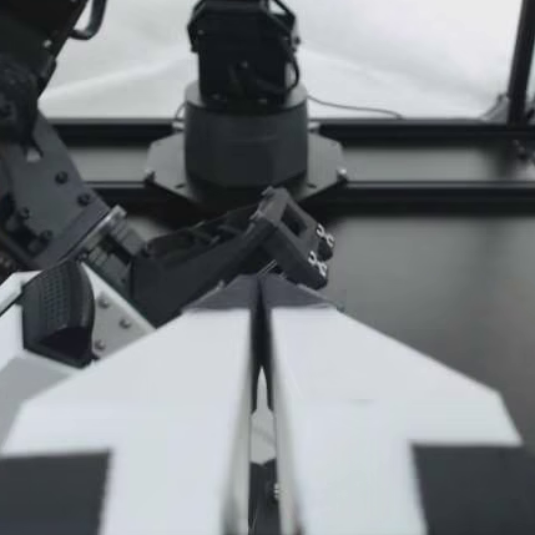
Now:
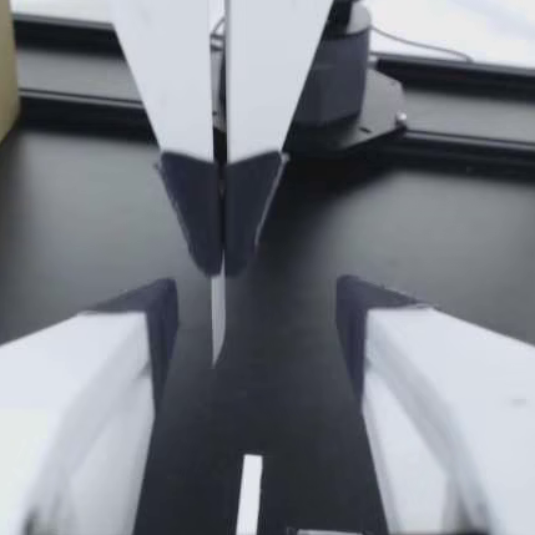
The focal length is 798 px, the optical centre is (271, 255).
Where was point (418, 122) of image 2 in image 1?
[357, 174]
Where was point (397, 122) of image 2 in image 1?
[338, 176]
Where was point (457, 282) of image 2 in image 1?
[404, 303]
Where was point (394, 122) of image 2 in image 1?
[336, 177]
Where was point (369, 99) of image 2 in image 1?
[313, 159]
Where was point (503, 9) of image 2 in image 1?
[424, 69]
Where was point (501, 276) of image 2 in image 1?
[441, 294]
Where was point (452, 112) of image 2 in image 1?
[387, 163]
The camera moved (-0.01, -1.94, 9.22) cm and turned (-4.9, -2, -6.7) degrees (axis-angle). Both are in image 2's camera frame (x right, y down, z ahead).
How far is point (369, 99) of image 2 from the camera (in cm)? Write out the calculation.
In image 1: (313, 159)
Lens distortion: small
Corrected for the turn = (313, 159) rotated by (4.9, 2, 6.7) degrees = (357, 96)
Shift in x = 357 - 369 = -12 px
Pixels from centre = 357 - 271 = 86 px
Depth = (focal length · move right - pixels from centre · move ahead) / shift = (798 · (-0.01) - 86 · 9.22) / (-12) = (-7.98 - 792.92) / (-12) = -800.9 / (-12) = 66.7 cm
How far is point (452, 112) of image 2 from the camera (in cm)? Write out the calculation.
In image 1: (387, 163)
Lens distortion: small
Corrected for the turn = (387, 163) rotated by (4.9, 2, 6.7) degrees = (431, 109)
Shift in x = 431 - 452 = -21 px
Pixels from centre = 431 - 271 = 160 px
Depth = (focal length · move right - pixels from centre · move ahead) / shift = (798 · (-0.01) - 160 · 9.22) / (-21) = (-7.98 - 1475.2) / (-21) = -1483.18 / (-21) = 70.6 cm
